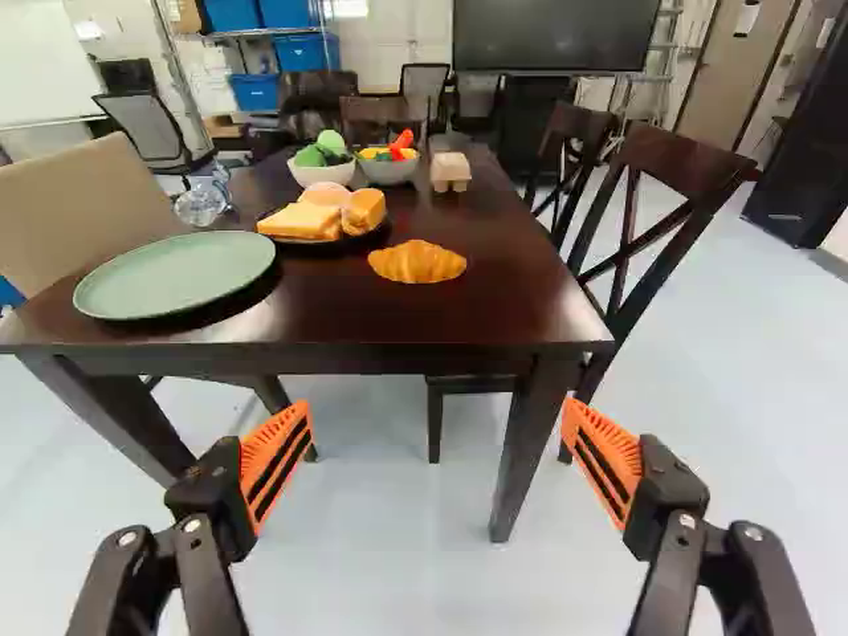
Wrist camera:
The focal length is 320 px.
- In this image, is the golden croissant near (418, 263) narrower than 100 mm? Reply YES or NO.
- YES
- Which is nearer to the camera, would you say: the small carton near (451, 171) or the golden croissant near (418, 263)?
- That would be the golden croissant.
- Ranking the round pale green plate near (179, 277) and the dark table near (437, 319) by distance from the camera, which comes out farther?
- I'd go with the round pale green plate.
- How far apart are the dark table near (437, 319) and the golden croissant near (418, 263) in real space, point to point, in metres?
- Estimated: 0.098 m.
